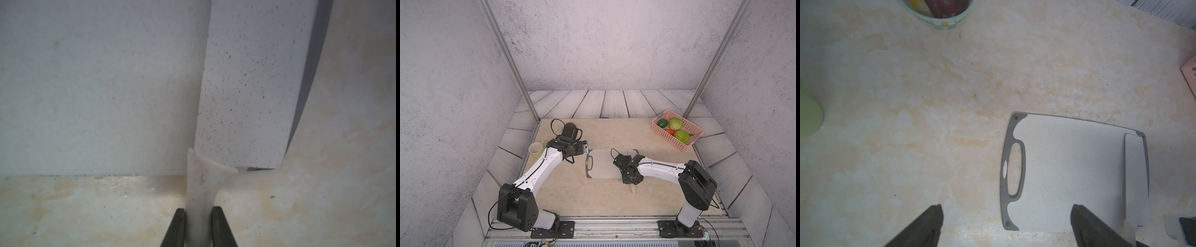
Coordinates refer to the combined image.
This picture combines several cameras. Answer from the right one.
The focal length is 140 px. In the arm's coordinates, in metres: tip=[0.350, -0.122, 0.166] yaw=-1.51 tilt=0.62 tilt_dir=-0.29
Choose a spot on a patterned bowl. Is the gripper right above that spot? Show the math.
Patterned bowl: at (941, 21)
Going straight down, the gripper lands at: (981, 169)
Gap right in the picture ≈ -0.064 m
Gap up in the picture ≈ 0.203 m
Picture right, in the arm's axes = (cos(yaw), sin(yaw)) = (cos(-1.51), sin(-1.51)) = (0.061, -0.998)
Picture up, in the arm's axes = (-sin(yaw), cos(yaw)) = (0.998, 0.061)
Move = gap right · picture right + gap up · picture up = -0.064 · (0.061, -0.998) + 0.203 · (0.998, 0.061) = (0.199, 0.076) m
Target = tip + move = (0.350, -0.122) + (0.199, 0.076) = (0.549, -0.046) m
Distance to move = √(0.199² + 0.076²) = 0.213 m
Lined up (within 0.02 m)? 0.213 ≥ 0.02, so no
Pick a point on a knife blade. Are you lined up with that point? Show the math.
Knife blade: at (1134, 170)
Going straight down, the gripper lands at: (981, 169)
Gap right in the picture ≈ 0.345 m
Gap up in the picture ≈ -0.017 m
Picture right, in the arm's axes = (cos(yaw), sin(yaw)) = (cos(-1.51), sin(-1.51)) = (0.061, -0.998)
Picture up, in the arm's axes = (-sin(yaw), cos(yaw)) = (0.998, 0.061)
Move = gap right · picture right + gap up · picture up = 0.345 · (0.061, -0.998) + (-0.017) · (0.998, 0.061) = (0.004, -0.345) m
Target = tip + move = (0.350, -0.122) + (0.004, -0.345) = (0.354, -0.467) m
Distance to move = √(0.004² + (-0.345)²) = 0.345 m
Lined up (within 0.02 m)? 0.345 ≥ 0.02, so no
